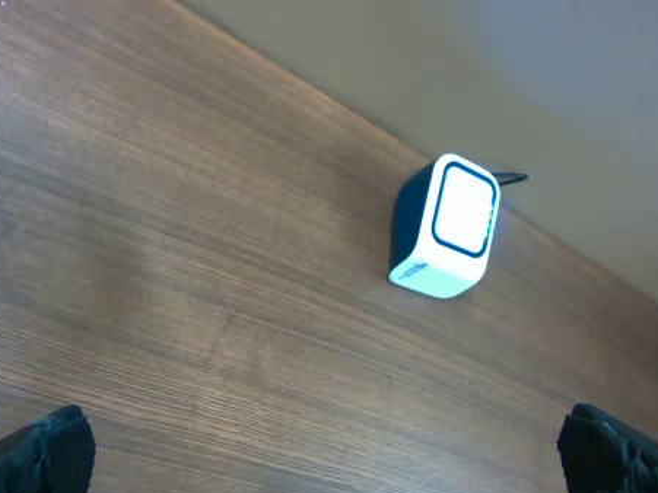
[INFO] the white barcode scanner at <450, 196> depth (from camera): 45.5 cm
[INFO] the white barcode scanner at <450, 196> horizontal side vs hand: right
